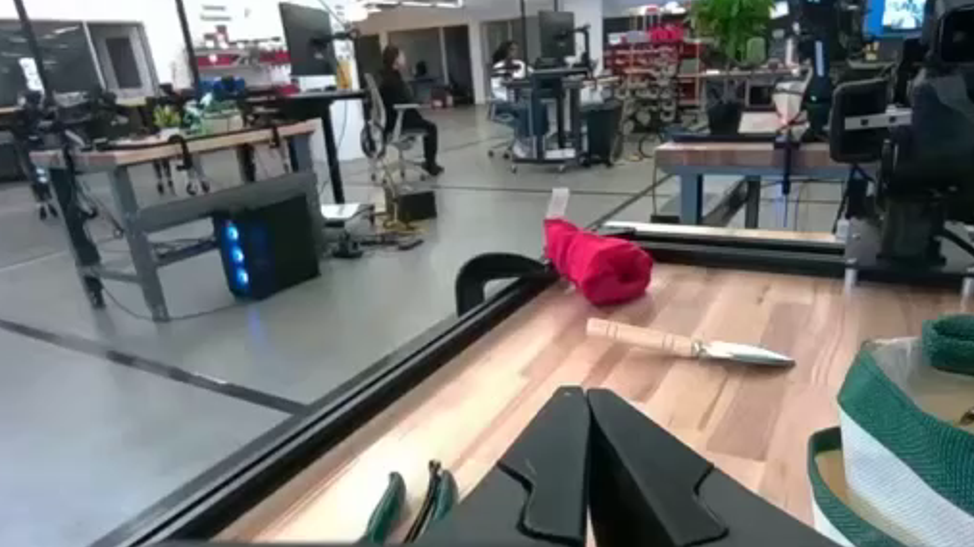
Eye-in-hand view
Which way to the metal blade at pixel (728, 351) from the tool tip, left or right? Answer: right
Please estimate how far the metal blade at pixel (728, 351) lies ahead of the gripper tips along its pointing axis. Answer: ~38.9 cm
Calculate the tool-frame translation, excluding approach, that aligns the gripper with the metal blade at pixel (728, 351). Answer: right by 15.9 cm, then down by 15.1 cm
